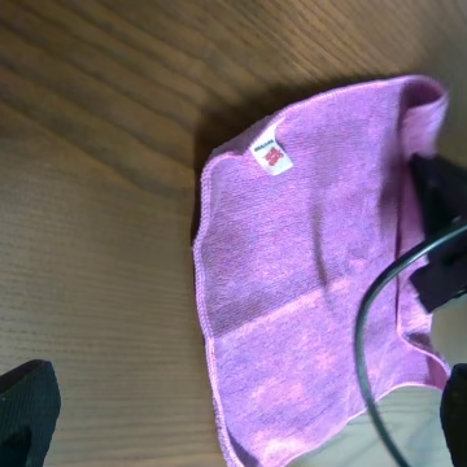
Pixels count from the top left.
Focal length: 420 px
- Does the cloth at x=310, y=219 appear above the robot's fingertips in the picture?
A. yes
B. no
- A
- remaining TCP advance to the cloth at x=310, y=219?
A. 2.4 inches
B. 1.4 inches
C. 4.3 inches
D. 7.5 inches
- D
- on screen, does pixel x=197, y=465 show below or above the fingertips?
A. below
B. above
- A
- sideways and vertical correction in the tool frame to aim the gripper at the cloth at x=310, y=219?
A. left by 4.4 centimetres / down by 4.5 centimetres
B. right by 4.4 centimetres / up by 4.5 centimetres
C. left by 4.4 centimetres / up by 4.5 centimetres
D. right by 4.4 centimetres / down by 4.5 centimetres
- D
